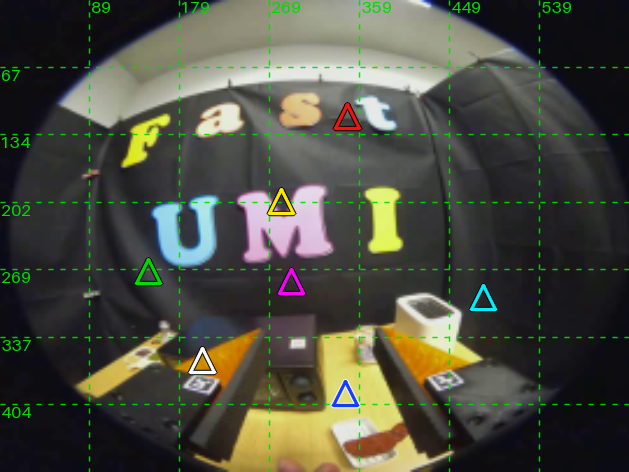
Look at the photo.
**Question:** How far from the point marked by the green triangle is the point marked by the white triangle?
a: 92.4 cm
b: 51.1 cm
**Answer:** a

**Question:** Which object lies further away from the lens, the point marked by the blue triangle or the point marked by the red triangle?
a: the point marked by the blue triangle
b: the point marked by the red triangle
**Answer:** b

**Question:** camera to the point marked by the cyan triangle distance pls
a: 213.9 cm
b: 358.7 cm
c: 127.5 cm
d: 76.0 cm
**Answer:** d

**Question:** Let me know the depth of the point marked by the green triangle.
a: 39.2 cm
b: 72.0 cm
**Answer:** b

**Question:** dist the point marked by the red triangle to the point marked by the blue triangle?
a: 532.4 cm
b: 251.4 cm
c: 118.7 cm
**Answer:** c

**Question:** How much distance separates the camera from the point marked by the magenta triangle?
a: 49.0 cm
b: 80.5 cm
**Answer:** b

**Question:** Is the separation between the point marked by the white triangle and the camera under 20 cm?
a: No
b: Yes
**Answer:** b

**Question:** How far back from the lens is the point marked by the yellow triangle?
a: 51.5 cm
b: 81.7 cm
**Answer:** b

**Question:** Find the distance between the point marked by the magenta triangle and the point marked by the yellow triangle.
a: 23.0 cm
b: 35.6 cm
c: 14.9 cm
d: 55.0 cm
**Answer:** b

